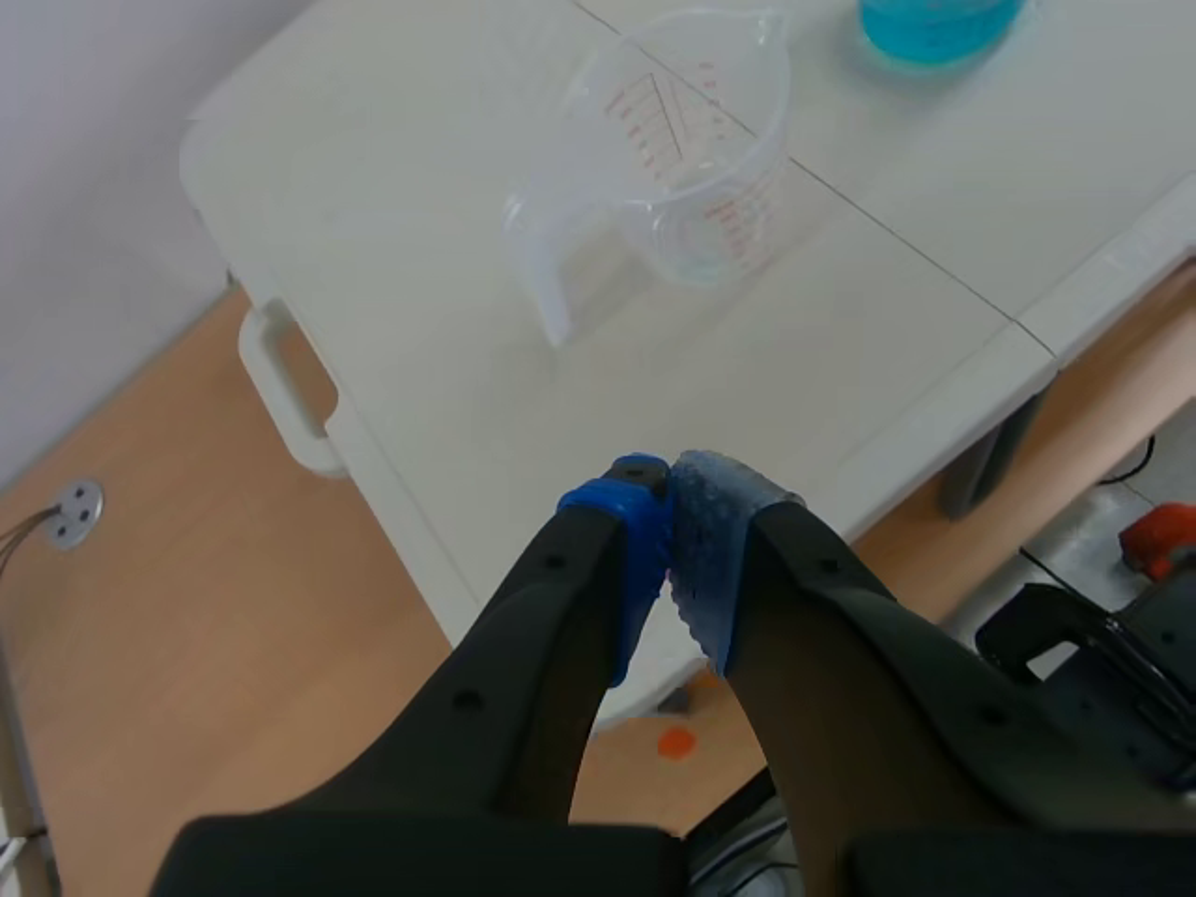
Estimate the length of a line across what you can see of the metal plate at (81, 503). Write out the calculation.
Physical size ≈ 7.3 cm
Opposite edges: (58, 546), (92, 481)
Size in the image = √((92 − 58)² + (546 − 481)²) = 73 px
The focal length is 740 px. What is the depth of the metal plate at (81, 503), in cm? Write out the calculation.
Depth = focal length × physical size / size in the image = 740 × 7.3 / 73 = 74.0 cm
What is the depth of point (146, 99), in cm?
64.2
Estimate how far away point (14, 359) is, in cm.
72.0
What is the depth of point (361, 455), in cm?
37.7
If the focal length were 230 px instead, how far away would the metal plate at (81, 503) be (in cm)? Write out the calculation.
Depth = focal length × physical size / size in the image = 230 × 7.3 / 73 = 23.0 cm
